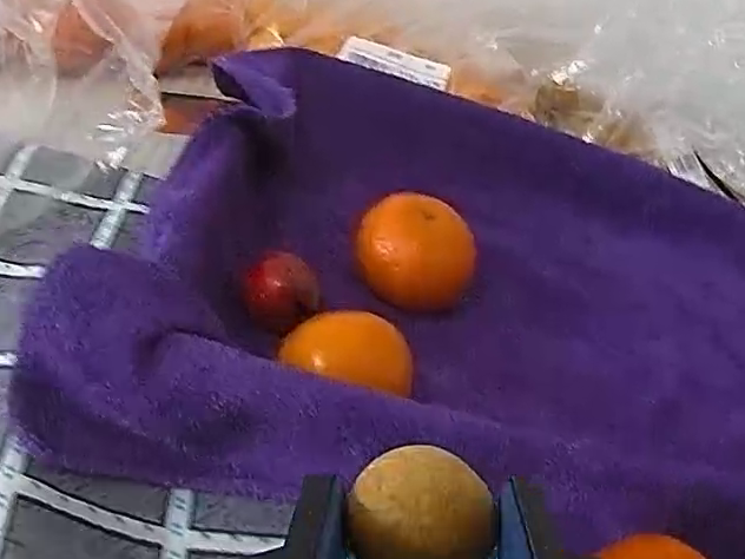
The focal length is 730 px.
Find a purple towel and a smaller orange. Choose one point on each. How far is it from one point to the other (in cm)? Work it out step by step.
Purple towel: at (618, 357), depth ~ 26.5 cm
Smaller orange: at (349, 347), depth ~ 18.2 cm
Gap across the image ~ 9.2 cm
Depth gap = 26.5 - 18.2 = 8.3 cm
Total distance = sqrt(gap across the image**2 + depth gap**2) = sqrt(9.2**2 + 8.3**2) = 12.4 cm
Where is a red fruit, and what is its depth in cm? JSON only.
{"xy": [277, 288], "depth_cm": 20.7}
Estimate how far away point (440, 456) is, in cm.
11.8
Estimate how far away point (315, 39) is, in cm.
35.1
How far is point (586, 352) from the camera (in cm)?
26.2
